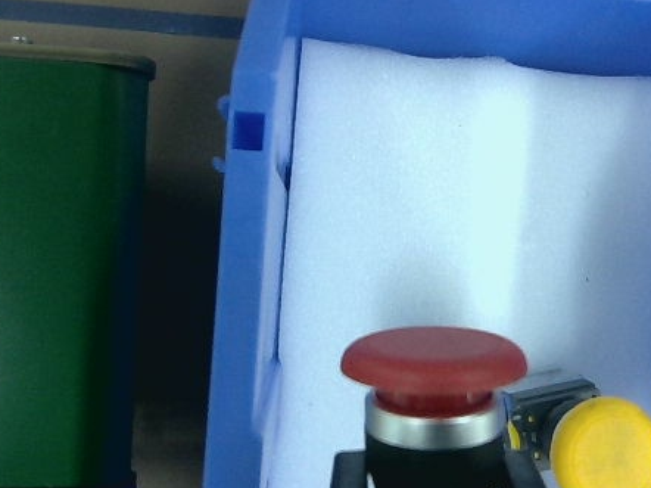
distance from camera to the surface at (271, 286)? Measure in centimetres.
Roughly 22.3 cm

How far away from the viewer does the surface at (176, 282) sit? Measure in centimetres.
Roughly 31.8 cm

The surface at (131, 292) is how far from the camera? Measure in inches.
Roughly 10.1 in

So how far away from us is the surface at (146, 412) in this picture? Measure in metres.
Roughly 0.318 m

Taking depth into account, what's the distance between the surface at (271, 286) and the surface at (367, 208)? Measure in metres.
Roughly 0.081 m

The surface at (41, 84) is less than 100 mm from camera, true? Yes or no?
No

